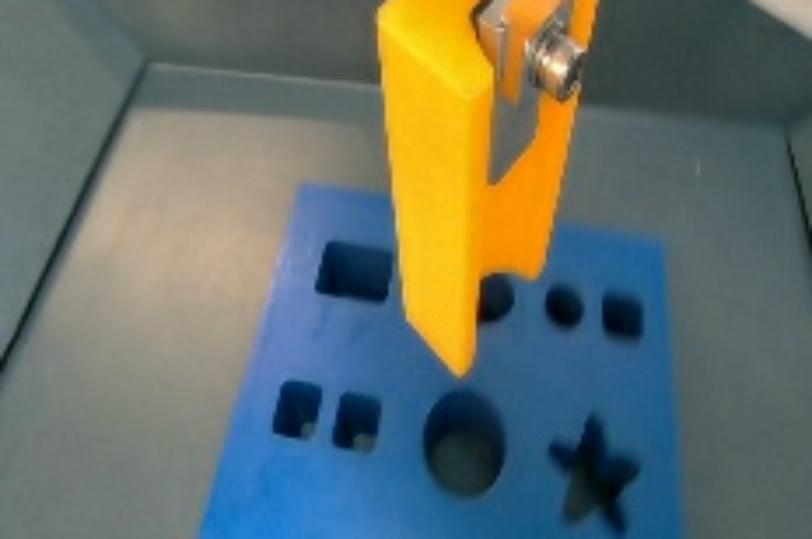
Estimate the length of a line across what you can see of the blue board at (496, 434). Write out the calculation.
True size ≈ 22.9 cm
Edges: (229, 434), (673, 434)
Apparent size = 673 − 229 = 444 px
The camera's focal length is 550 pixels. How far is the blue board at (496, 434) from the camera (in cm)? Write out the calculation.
Distance from the camera = focal length × true size / apparent size = 550 × 22.9 / 444 = 28.4 cm
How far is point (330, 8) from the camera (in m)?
0.425
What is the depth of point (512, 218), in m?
0.180
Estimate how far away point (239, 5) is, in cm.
43.4
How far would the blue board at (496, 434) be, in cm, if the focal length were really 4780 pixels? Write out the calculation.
Distance from the camera = focal length × true size / apparent size = 4780 × 22.9 / 444 = 246.5 cm
